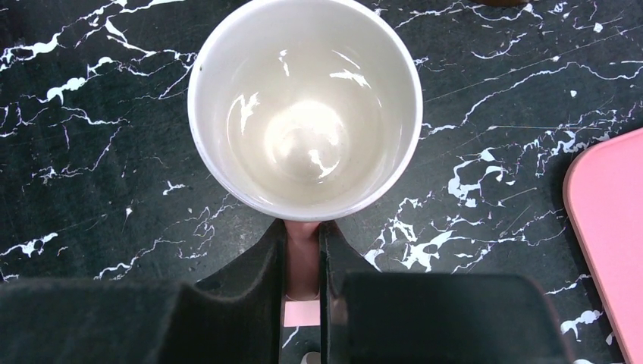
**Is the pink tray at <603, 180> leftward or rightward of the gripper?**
right

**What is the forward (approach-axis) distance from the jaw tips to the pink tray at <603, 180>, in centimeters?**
5.7 centimetres

